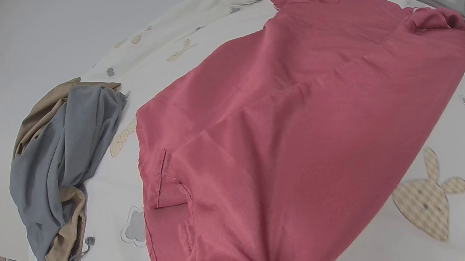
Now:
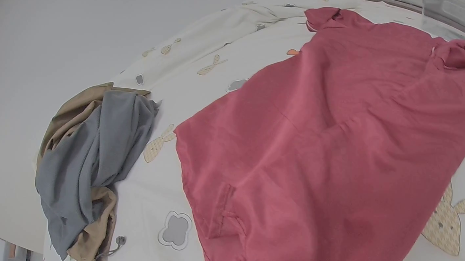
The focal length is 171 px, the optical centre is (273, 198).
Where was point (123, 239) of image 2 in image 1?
[92, 239]
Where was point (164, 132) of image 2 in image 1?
[130, 124]
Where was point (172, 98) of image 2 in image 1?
[140, 87]
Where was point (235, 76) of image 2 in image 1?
[202, 58]
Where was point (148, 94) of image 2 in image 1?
[118, 86]
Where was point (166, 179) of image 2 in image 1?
[129, 173]
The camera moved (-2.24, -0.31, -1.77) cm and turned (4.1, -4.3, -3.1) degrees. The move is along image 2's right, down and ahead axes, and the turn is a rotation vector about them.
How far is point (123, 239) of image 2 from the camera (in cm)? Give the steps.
In image 1: (92, 239)
Lens distortion: too large to triangulate
Depth by eye ≈ 19.3 cm
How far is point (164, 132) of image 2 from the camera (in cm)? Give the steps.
In image 1: (130, 124)
Lens distortion: too large to triangulate
Depth by eye ≈ 27.0 cm
